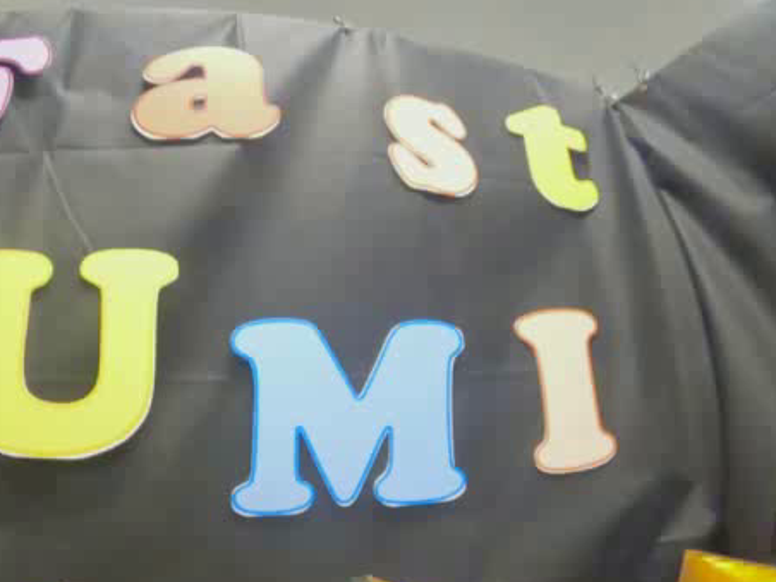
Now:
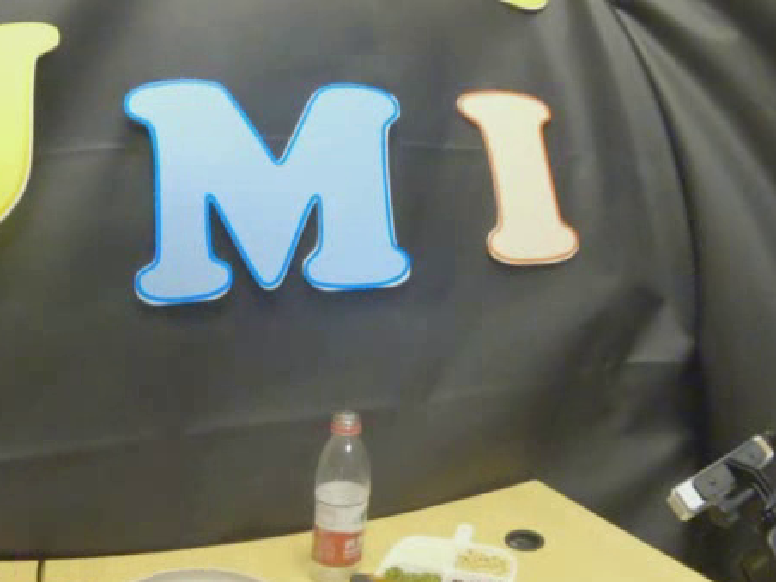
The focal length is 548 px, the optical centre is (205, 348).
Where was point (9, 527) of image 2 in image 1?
out of view
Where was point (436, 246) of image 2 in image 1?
[489, 461]
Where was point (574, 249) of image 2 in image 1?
[611, 454]
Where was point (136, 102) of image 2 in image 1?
[241, 339]
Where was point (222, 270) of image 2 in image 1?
[306, 490]
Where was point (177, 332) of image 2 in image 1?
[264, 536]
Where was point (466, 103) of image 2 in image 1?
[522, 326]
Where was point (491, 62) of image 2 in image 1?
[546, 274]
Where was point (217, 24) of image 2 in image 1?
[310, 258]
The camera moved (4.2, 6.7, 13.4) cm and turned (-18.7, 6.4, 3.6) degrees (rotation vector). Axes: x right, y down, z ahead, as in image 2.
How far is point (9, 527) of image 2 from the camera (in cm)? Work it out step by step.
Match in image 1: out of view, so can't triangulate
Depth ~ 66.3 cm
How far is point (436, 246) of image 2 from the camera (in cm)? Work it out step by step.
Match in image 1: (489, 461)
Lens distortion: too large to triangulate
Depth ~ 66.5 cm
